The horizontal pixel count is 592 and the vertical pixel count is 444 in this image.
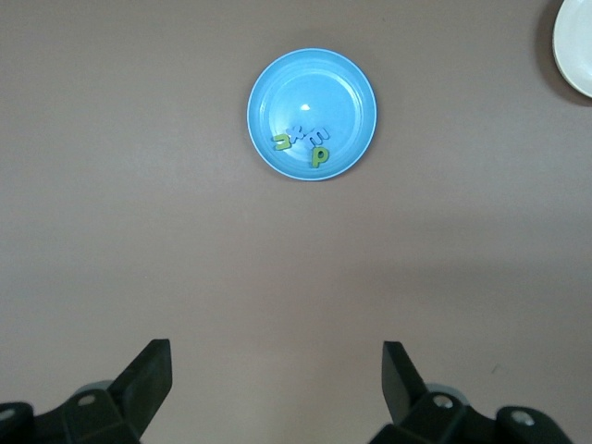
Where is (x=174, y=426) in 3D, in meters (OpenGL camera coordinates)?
(-0.230, -0.372, -0.658)

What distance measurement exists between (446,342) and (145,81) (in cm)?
66.6

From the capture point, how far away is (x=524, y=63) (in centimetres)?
54.8

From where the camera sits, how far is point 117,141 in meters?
0.599

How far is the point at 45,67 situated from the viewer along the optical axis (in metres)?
0.591

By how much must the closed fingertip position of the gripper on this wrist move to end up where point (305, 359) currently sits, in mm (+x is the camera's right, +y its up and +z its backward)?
(22, -171, -462)

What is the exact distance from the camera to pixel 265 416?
0.644 metres

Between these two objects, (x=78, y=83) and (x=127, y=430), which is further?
(x=78, y=83)

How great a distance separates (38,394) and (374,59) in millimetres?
842

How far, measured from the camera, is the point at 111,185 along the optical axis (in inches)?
23.95

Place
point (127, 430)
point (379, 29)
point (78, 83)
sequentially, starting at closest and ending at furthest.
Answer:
point (127, 430), point (379, 29), point (78, 83)

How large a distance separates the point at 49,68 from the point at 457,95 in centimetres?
66.7

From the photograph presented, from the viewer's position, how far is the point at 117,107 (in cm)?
59.2

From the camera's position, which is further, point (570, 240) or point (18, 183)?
point (18, 183)

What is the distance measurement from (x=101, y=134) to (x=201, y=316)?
1.159 feet

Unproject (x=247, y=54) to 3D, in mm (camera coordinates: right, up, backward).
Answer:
(-82, 275, -570)

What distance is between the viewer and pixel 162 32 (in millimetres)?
574

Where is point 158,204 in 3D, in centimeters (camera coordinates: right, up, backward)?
(-23.8, 3.6, -60.8)

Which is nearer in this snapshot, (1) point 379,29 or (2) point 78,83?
(1) point 379,29

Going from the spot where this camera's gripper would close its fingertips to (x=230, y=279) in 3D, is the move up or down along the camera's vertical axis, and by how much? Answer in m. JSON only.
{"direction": "down", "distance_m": 0.030}

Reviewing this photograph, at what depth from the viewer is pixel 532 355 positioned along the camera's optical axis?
23.71 inches

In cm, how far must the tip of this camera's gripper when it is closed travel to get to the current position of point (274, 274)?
44.8

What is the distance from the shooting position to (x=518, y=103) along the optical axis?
0.556 m

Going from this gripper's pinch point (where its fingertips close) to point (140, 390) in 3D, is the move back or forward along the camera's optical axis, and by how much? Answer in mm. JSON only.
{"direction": "back", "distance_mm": 42}

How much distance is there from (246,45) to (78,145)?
0.330 m

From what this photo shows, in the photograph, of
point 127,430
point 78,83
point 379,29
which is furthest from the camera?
point 78,83

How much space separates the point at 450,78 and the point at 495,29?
97 millimetres
